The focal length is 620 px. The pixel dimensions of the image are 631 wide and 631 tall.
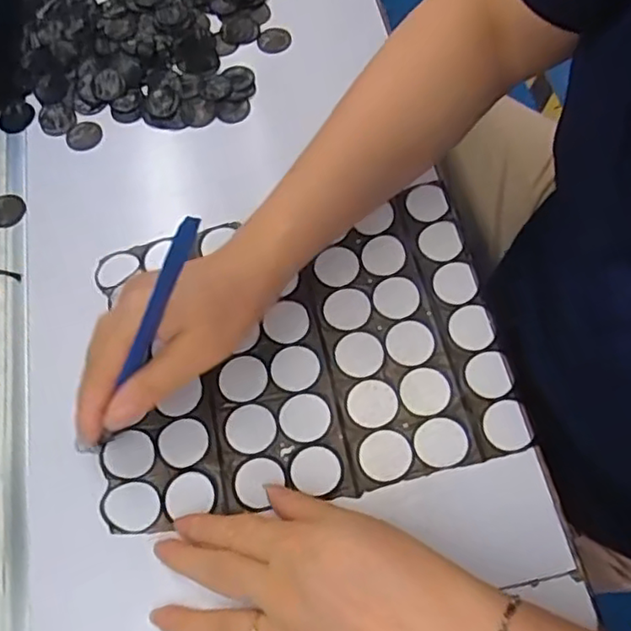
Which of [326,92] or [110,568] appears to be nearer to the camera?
[110,568]

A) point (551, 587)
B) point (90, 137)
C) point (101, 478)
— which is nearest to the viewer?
point (551, 587)

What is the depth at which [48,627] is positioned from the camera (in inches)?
13.32

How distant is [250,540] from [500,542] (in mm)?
140

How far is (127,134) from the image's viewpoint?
1.576 feet

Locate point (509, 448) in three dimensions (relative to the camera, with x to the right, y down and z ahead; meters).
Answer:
(0.115, 0.078, 0.366)

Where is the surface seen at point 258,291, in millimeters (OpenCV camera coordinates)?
(-31, -13, 341)

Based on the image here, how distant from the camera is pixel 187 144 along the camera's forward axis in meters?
0.481

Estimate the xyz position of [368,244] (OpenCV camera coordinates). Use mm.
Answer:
(36, -49, 429)

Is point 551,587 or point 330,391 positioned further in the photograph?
point 330,391

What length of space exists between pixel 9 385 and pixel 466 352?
0.959 ft

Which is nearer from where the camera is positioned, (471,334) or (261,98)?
(471,334)

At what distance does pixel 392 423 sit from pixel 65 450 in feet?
0.651

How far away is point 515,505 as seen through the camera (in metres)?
0.355

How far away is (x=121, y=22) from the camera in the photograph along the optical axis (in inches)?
20.54

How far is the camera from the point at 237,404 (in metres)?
0.387

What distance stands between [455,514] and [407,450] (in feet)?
0.144

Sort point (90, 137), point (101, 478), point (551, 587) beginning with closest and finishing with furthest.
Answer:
point (551, 587), point (101, 478), point (90, 137)

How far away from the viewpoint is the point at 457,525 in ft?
1.155

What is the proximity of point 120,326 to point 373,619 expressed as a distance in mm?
187

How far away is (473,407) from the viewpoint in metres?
0.378

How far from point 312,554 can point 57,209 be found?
0.318 meters

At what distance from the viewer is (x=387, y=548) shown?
29.3 centimetres
